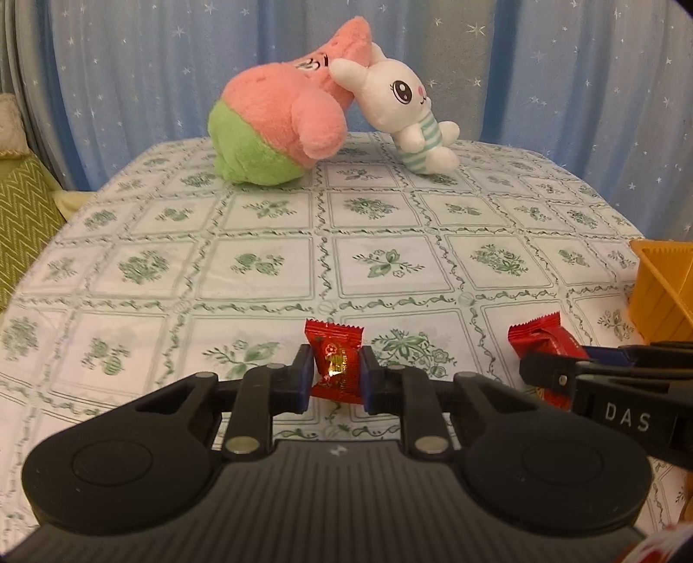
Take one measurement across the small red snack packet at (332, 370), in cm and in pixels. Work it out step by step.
Actual span ≈ 3.7 cm
Opposite edges: (332, 401), (334, 323)
Apparent span = √((334 − 332)² + (401 − 323)²) = 78 px
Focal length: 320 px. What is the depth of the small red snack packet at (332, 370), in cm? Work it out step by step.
Distance = focal length × actual span ÷ apparent span = 320 × 3.7 ÷ 78 = 15.2 cm
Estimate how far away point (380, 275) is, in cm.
23.8
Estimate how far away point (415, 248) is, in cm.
26.4
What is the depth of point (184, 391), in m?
0.08
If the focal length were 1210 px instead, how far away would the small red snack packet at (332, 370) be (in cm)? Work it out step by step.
Distance = focal length × actual span ÷ apparent span = 1210 × 3.7 ÷ 78 = 57.4 cm
